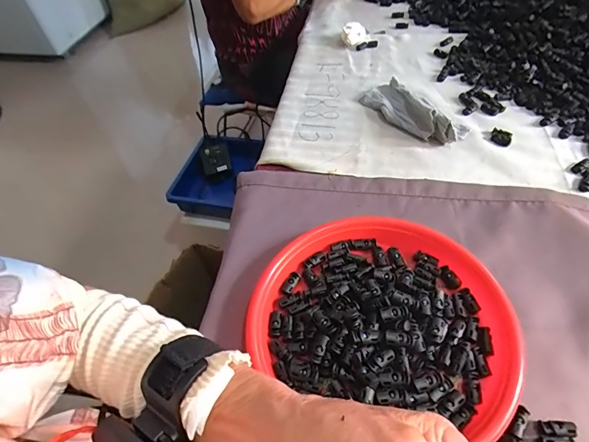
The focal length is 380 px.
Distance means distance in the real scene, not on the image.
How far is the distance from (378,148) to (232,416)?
453 mm

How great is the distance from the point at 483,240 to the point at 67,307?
1.409 feet

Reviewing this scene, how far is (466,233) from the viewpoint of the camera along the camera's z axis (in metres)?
0.460

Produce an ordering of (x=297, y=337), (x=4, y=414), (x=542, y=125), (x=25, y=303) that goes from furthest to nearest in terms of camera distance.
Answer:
(x=542, y=125) → (x=297, y=337) → (x=25, y=303) → (x=4, y=414)

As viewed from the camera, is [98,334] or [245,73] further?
[245,73]

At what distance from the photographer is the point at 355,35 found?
2.510 feet

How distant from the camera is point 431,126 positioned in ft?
1.824

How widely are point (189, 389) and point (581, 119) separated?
0.643 meters

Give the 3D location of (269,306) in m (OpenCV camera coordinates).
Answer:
(-0.027, 0.093, 0.408)

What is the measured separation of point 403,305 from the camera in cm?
37.7

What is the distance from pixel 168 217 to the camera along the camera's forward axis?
5.712ft

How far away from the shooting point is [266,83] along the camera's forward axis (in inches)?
41.97

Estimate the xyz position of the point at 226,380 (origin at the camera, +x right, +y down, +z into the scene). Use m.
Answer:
(-0.039, 0.091, 0.215)

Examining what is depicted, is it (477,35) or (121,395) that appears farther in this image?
(477,35)

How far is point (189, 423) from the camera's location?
213mm

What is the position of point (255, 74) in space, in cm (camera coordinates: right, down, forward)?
(-10.7, -39.8, 102.3)

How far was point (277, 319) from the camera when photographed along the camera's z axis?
1.314 ft

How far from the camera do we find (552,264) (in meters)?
0.416

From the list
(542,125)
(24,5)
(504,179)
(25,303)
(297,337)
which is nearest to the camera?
(25,303)

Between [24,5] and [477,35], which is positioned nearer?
[477,35]

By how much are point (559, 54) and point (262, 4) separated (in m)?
0.575

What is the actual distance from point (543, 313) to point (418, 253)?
0.137m

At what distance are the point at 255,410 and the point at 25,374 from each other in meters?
0.151
